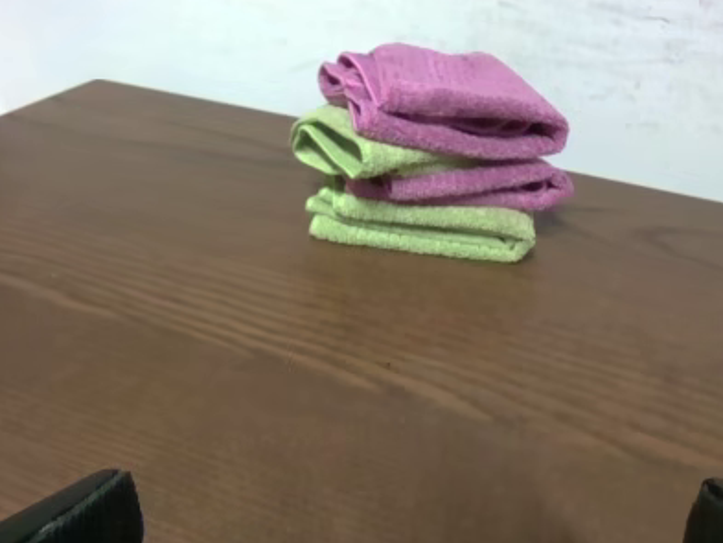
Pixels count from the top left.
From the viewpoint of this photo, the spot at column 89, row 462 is 27.8 cm away.
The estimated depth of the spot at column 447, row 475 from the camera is 27.5 cm.
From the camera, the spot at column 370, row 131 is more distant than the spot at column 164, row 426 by 6.7 cm.
